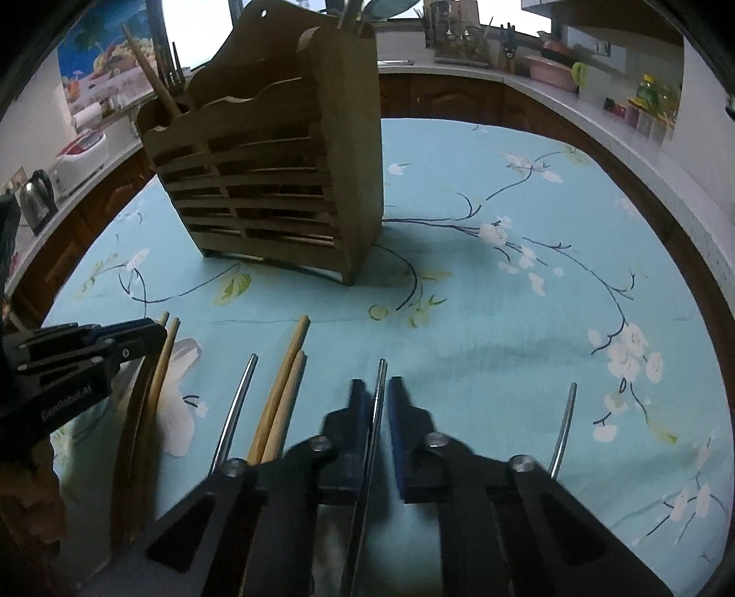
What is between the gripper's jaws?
a metal chopstick
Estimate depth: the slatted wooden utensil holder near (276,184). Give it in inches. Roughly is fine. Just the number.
5
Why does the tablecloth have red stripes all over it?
It has no red stripes; it's light blue with white blossoms and branches.
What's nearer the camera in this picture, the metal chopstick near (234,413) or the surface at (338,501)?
surface at (338,501)
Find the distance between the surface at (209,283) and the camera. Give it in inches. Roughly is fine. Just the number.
7
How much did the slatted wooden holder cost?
can't tell from the photo
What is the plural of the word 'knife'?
knives
